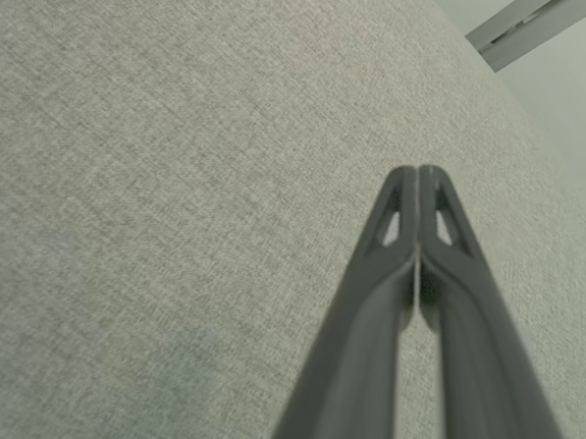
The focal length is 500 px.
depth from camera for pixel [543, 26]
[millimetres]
Roughly 624 mm.

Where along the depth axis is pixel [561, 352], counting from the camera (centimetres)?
That's 26.9 cm.

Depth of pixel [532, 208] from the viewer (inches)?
It's 12.4 in away.

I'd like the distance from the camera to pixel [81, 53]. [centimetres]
Maybe 16.9 cm.

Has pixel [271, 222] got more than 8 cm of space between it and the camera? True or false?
true

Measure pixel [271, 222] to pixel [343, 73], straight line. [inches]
It's about 3.8 in.

